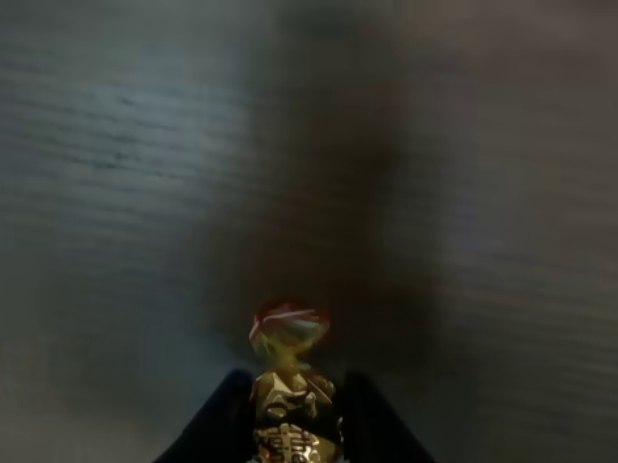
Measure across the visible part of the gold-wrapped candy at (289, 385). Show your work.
True size ≈ 1.6 cm
Edges: (254, 387), (331, 384)
Size in the image = √((331 − 254)² + (387 − 384)²) = 77 px
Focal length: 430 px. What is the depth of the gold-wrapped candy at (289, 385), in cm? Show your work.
Depth = focal length × true size / size in the image = 430 × 1.6 / 77 = 8.9 cm
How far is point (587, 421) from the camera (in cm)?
11.4
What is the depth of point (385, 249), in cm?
10.4
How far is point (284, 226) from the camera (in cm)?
10.2
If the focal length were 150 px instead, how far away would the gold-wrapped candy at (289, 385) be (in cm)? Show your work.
Depth = focal length × true size / size in the image = 150 × 1.6 / 77 = 3.1 cm
